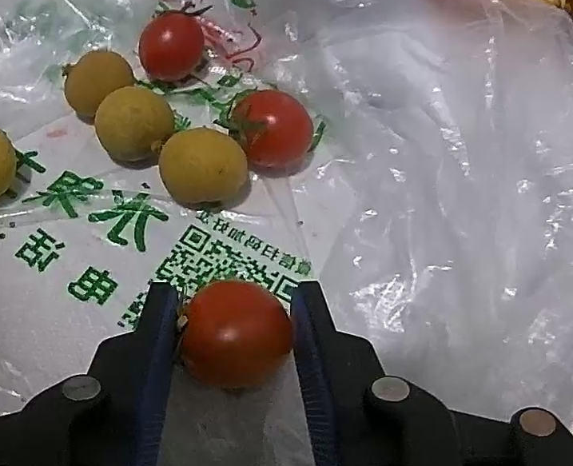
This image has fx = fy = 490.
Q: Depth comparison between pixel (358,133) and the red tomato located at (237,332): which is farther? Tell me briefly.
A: Pixel (358,133) is further away.
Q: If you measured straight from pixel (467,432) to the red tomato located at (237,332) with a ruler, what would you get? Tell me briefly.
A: It's about 2.2 inches.
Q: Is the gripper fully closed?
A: No, its fingers are apart, with an object between them.
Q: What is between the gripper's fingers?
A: A round red tomato is between the gripper's fingers.
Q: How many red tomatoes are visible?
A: There are three red tomatoes visible.
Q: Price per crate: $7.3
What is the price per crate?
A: $7.3
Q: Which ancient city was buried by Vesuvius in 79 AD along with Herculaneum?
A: Pompeii
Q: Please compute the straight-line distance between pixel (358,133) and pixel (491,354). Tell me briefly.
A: Best guess: 3.7 inches.
